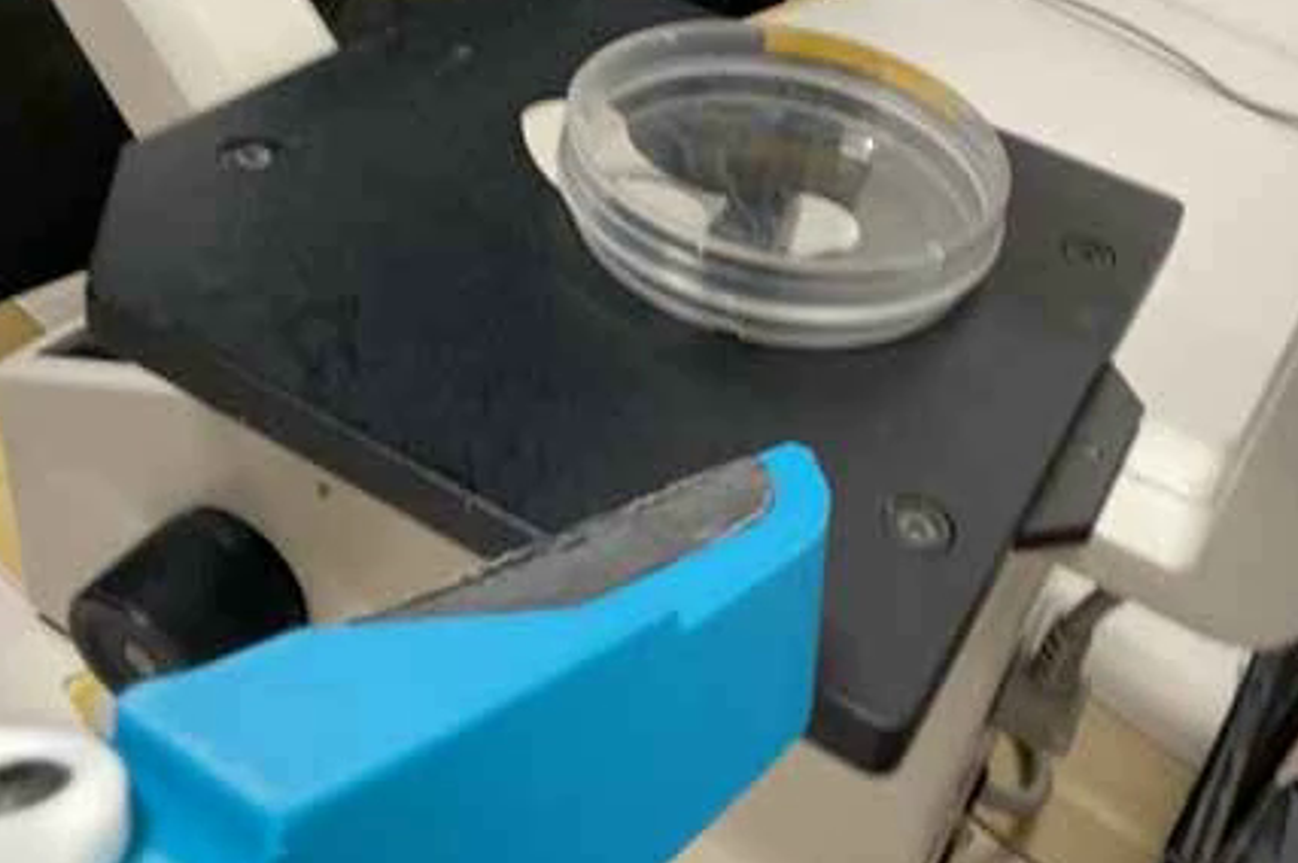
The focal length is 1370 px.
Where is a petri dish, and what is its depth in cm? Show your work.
Location: (788, 293)
Edges: (556, 142), (1003, 231)
Apparent size = √((1003 - 556)² + (231 - 142)²) = 456 px
Real size ≈ 9.1 cm
Distance from the camera = focal length × real size / apparent size = 1370 × 9.1 / 456 = 27.3 cm
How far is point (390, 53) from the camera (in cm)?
33.1
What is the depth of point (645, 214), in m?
0.26
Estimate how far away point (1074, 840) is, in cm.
38.8
